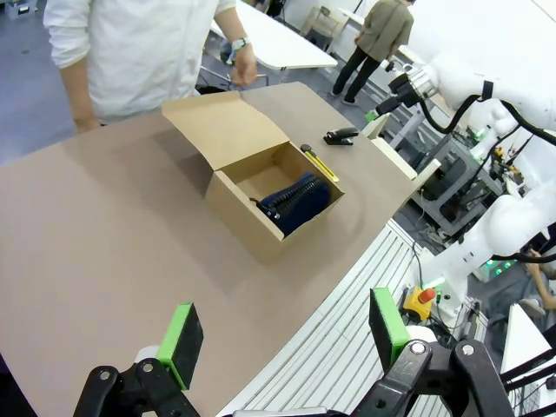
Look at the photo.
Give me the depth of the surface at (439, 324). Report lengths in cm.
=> 85.3
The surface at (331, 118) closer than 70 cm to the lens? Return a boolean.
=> False
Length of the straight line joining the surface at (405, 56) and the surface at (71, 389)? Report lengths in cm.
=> 377.3
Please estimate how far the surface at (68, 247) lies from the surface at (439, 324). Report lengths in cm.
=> 99.0
